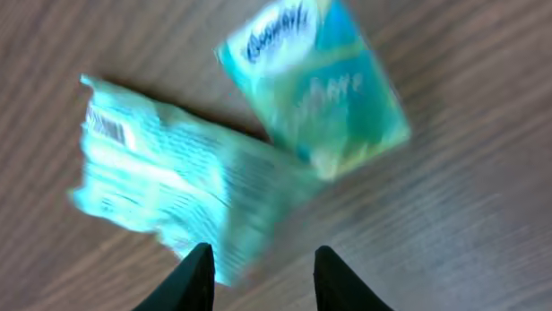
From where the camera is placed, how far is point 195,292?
0.073 m

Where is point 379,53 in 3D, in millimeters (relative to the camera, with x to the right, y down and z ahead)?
(48, -47, 135)

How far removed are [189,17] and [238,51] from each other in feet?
0.136

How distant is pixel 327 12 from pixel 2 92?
19.0 cm

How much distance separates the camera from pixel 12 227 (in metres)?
0.199

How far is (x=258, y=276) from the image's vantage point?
0.184 m

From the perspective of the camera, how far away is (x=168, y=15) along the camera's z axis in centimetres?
14.1

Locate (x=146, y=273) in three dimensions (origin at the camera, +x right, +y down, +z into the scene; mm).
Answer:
(-88, 81, 196)

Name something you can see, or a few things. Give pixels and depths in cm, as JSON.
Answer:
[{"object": "teal packet", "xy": [167, 194], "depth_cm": 16.7}]

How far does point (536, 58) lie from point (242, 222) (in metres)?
0.161

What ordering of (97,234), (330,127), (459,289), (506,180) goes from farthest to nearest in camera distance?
(97,234) > (459,289) > (506,180) > (330,127)

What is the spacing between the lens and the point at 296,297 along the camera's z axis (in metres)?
0.185

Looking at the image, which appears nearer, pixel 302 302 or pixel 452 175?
pixel 452 175

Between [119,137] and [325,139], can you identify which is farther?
[119,137]

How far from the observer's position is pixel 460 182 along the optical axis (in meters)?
0.149

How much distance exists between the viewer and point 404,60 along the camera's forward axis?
0.134 metres

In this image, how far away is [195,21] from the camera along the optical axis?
0.461 feet

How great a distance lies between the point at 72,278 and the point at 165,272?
0.075 m
